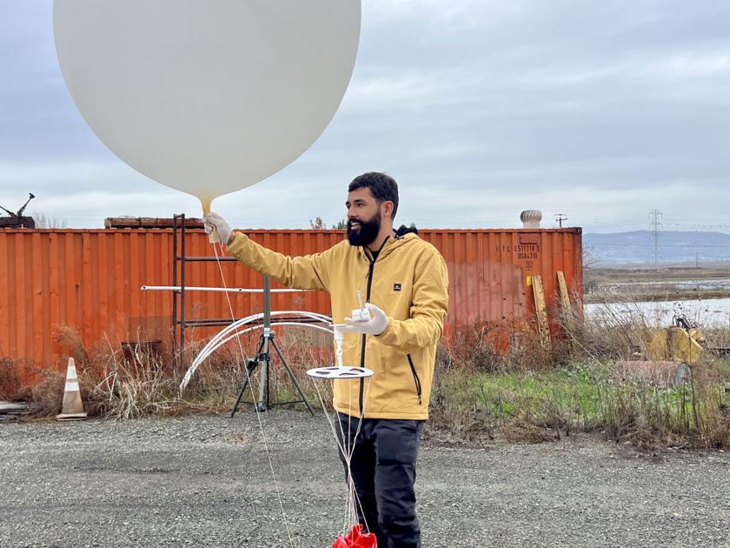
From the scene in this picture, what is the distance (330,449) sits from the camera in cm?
558

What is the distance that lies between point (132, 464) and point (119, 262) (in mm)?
4186

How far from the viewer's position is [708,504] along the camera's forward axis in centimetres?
443

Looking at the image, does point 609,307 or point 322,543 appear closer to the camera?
point 322,543

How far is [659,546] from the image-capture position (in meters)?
3.76

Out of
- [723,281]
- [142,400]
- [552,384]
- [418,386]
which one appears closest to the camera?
[418,386]

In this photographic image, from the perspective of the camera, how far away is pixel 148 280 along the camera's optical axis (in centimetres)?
888

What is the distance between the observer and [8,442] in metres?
5.98

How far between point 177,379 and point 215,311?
176cm

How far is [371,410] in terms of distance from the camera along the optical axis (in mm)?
2617

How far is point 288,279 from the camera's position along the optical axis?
308cm

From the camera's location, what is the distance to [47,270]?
8.51 meters

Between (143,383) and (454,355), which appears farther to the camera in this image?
(454,355)

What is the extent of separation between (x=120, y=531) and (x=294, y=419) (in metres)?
2.85

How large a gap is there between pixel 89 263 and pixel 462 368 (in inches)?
197

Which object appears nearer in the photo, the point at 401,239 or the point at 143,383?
the point at 401,239

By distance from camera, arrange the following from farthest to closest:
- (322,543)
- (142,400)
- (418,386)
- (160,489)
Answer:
(142,400)
(160,489)
(322,543)
(418,386)

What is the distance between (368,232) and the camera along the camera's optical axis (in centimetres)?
269

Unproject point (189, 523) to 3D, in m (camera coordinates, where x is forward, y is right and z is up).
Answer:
(3.99, -1.03, -1.46)

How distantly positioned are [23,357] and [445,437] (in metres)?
5.47

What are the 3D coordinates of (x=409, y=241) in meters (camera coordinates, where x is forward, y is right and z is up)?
(2.73, 0.17, 0.13)

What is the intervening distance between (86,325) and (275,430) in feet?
12.2

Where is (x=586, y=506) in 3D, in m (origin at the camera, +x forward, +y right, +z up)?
(4.36, 1.36, -1.44)
